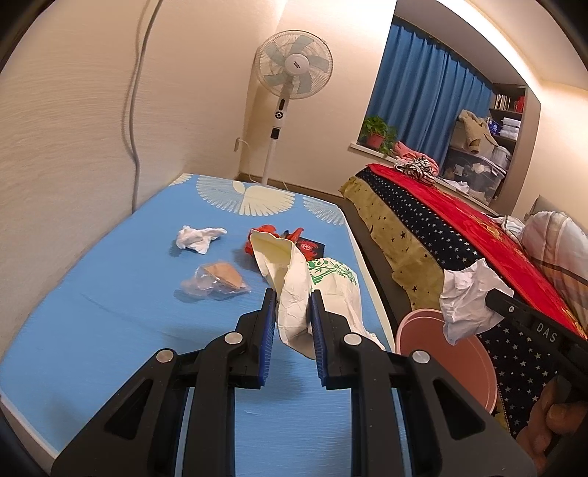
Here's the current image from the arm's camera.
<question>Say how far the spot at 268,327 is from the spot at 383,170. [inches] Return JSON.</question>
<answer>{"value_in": 42.6}</answer>
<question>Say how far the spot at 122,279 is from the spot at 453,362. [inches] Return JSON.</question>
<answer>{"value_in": 24.0}</answer>
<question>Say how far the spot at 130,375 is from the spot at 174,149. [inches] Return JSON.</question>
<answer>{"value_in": 21.0}</answer>
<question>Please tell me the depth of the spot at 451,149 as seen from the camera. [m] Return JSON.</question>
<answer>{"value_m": 2.019}</answer>
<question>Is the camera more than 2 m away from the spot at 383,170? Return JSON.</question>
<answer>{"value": false}</answer>
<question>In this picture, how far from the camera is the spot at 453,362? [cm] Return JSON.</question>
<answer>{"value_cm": 33.4}</answer>
